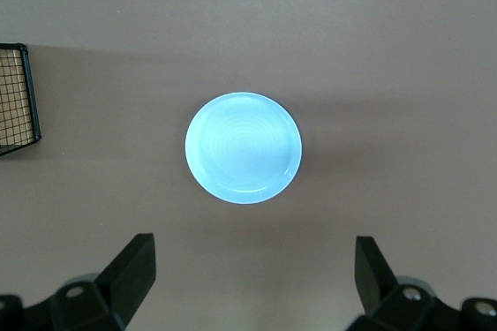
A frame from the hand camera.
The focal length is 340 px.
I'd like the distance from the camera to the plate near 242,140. approx. 55.8 centimeters
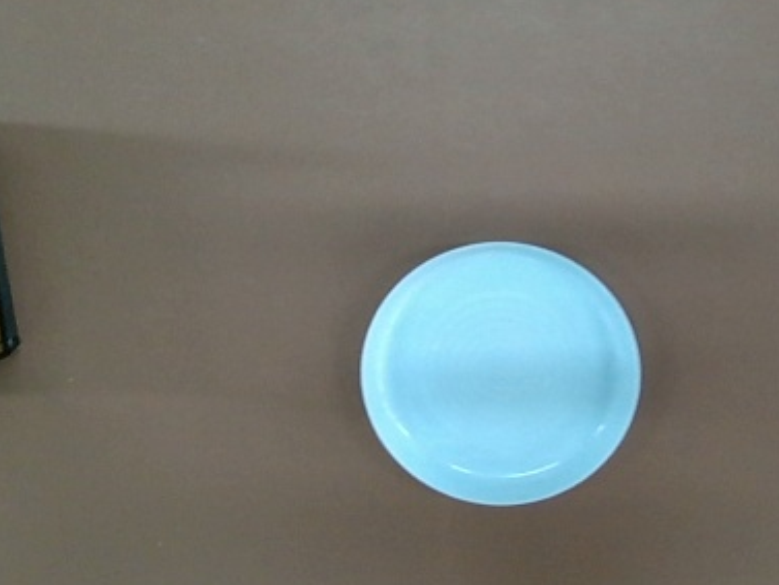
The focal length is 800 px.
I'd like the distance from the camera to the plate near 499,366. approx. 54.9 centimeters
